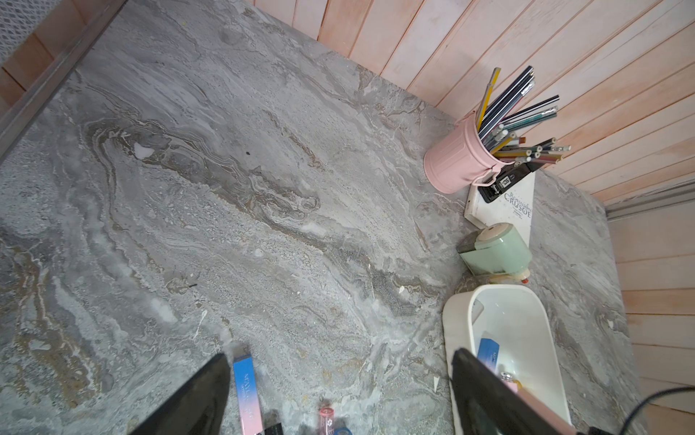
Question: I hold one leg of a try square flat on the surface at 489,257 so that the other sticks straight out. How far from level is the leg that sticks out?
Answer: 6 deg

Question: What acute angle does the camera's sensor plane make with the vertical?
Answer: 61 deg

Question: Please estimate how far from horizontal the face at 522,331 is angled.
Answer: 84 deg

